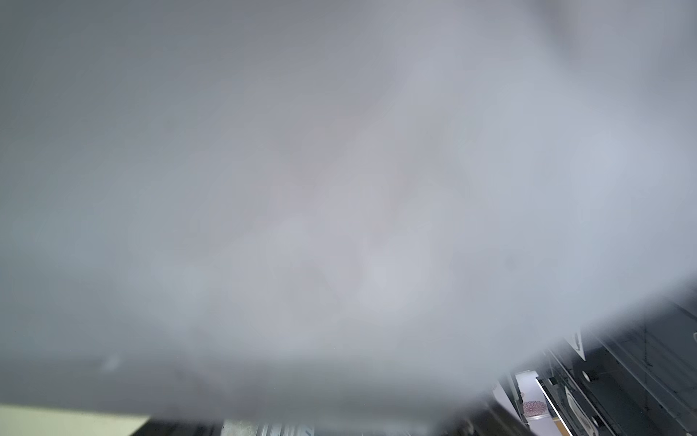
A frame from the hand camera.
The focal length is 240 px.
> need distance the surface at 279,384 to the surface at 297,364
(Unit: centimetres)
~1.2 centimetres.
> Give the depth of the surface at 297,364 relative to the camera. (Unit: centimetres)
~12.9 centimetres.
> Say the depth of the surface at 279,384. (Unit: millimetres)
~123 millimetres.
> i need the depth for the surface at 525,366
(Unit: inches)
~6.4 inches.
